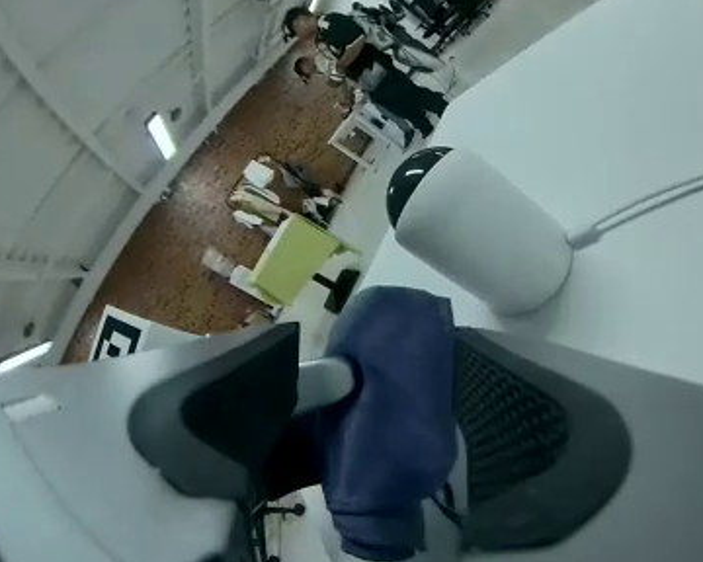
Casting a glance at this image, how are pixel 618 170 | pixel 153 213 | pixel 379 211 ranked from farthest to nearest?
pixel 153 213 → pixel 379 211 → pixel 618 170

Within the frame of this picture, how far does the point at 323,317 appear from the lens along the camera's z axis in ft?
9.20

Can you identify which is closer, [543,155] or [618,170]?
[618,170]

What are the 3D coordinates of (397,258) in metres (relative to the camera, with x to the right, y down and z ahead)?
(0.056, -0.026, 0.364)

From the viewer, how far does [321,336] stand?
2627mm

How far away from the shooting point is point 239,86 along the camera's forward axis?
413.3 cm

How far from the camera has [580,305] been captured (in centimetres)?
14.0

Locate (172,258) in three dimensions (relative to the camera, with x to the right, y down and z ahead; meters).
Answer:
(-2.683, -0.212, 4.232)

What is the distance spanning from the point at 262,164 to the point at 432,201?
489.2 cm

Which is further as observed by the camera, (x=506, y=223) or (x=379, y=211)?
(x=379, y=211)

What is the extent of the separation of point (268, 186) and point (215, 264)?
1.41m

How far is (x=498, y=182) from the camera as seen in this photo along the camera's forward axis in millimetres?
137

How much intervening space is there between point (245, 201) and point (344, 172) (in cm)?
180.3

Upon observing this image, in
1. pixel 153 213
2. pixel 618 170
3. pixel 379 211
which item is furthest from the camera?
pixel 153 213

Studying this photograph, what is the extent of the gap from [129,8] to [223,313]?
4.01m

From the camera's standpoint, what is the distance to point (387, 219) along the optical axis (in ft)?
8.52

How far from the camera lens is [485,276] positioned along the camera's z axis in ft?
0.53

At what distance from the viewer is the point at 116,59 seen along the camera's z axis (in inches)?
71.28

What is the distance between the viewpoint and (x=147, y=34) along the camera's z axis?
6.180ft

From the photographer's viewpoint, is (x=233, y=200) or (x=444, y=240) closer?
(x=444, y=240)

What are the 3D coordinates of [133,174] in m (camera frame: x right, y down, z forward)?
(-3.086, -1.271, 3.515)

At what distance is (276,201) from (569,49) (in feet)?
14.16

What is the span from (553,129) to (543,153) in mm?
28
